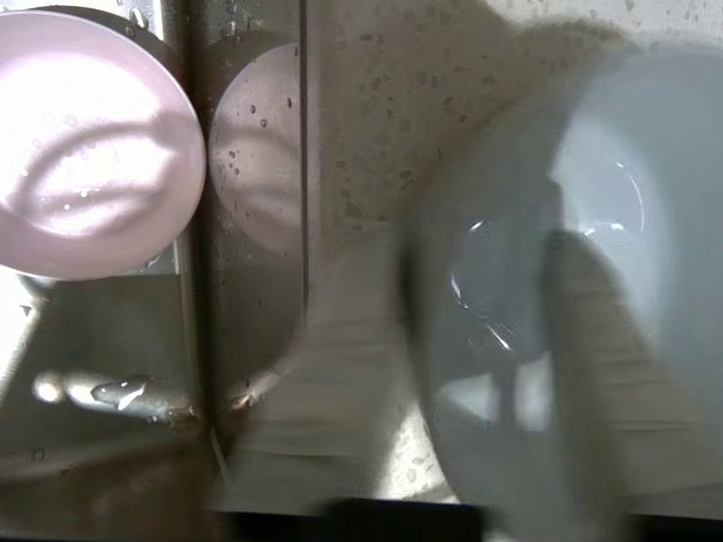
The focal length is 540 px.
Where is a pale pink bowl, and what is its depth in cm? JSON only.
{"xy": [49, 138], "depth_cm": 28.2}
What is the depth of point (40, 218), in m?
0.29
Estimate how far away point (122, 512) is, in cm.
32.1
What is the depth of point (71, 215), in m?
0.29
